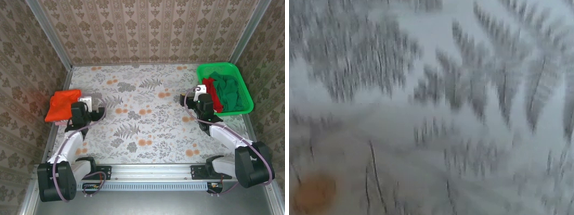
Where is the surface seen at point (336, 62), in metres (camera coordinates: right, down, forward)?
(-0.050, -0.024, 0.226)

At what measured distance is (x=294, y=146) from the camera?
0.206 metres

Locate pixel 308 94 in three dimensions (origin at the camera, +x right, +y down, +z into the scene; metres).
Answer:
(-0.062, -0.007, 0.218)

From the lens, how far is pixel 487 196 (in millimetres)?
195

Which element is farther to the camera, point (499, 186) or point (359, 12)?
point (359, 12)

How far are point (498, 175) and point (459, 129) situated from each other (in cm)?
2.9

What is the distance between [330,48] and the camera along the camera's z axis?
0.230 m

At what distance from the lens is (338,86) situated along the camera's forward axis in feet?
0.721

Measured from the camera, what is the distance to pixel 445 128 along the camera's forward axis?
0.210 m

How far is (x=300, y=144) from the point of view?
0.206m

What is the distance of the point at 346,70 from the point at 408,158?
58mm

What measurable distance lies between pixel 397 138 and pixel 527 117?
66 mm

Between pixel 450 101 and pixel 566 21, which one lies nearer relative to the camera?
pixel 450 101

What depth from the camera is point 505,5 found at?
0.243 m

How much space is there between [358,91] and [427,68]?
0.123 feet

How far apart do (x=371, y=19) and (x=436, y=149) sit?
0.085 meters

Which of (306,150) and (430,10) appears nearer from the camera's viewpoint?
(306,150)

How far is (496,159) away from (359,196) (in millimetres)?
66

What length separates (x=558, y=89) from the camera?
219mm

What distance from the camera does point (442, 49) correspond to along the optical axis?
230 mm

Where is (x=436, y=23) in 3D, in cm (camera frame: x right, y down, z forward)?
(0.3, -4.7, 23.7)
